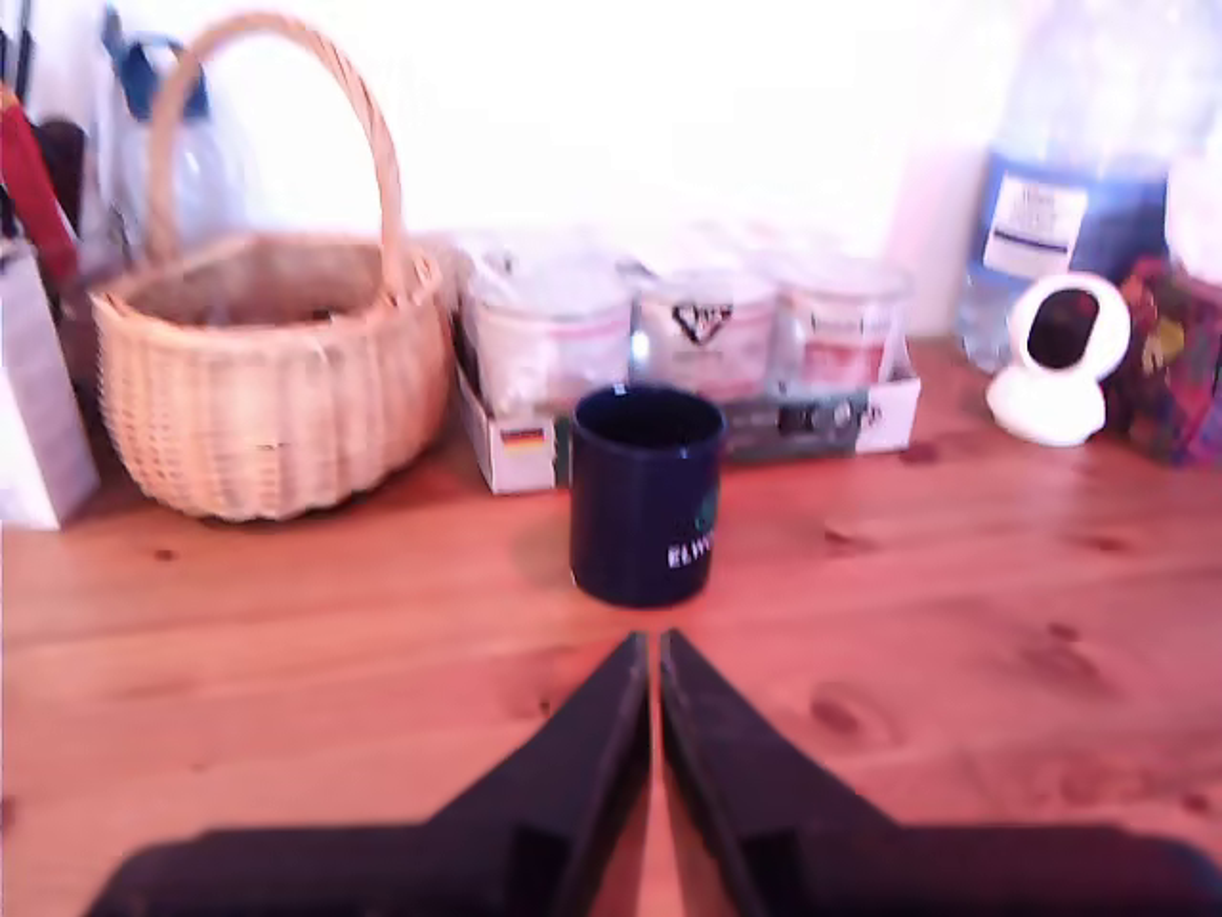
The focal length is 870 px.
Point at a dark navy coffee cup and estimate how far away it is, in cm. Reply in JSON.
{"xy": [634, 520], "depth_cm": 43.1}
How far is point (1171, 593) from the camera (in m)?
0.485
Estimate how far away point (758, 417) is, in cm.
58.3
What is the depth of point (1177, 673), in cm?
42.7
